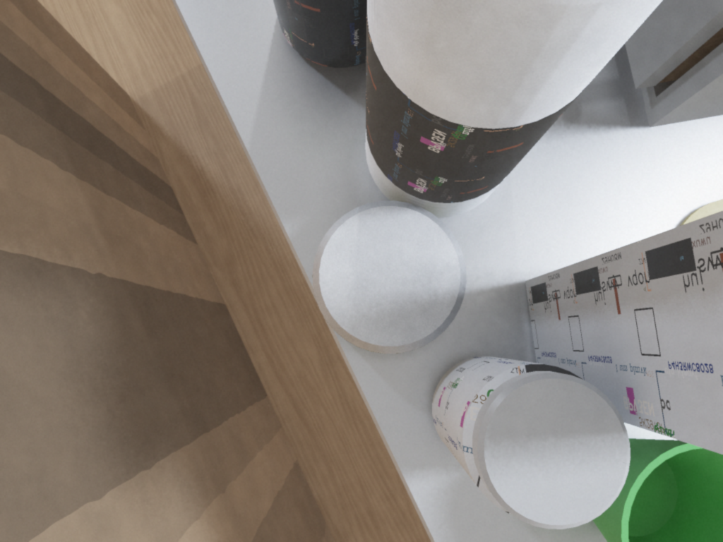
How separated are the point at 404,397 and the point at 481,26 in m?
0.244

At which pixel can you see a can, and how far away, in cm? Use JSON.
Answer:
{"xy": [389, 276], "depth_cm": 32.2}

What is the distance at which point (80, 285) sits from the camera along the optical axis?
1.765 feet

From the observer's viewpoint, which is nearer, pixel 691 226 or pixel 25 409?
pixel 691 226

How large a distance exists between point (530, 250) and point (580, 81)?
0.186 metres

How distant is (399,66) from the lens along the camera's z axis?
0.194m

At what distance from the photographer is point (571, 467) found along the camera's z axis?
216mm

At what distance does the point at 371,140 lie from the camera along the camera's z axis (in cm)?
30.4

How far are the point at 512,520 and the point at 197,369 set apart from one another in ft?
1.697

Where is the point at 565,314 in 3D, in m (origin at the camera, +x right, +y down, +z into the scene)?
(0.101, 0.021, 0.293)

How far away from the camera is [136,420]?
0.519 metres

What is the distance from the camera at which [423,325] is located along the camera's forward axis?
0.319 meters

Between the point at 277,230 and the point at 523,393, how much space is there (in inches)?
38.19

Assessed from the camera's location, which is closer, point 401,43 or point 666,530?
point 401,43

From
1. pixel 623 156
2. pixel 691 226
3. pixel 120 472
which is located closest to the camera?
pixel 691 226

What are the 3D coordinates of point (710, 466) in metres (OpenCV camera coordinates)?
(0.179, 0.100, 0.303)

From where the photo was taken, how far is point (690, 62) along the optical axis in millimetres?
332

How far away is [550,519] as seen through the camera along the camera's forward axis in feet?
0.701
